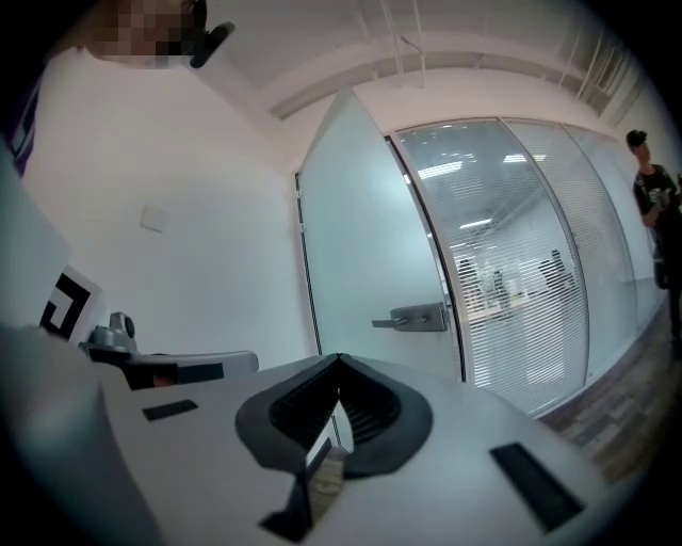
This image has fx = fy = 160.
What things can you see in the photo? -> There is a gripper, a door with a metal handle, a white wall, glass partitions with blinds, ceiling pipes, a wood-look floor and people.
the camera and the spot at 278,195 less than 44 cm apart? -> no
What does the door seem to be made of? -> Frosted glass
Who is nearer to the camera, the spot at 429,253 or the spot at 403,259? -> the spot at 429,253
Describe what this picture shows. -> A wide-angle view from a gripper shows a partly open door beside a glass-walled office, with a person in dark clothes standing on the right and part of another person at the upper left.
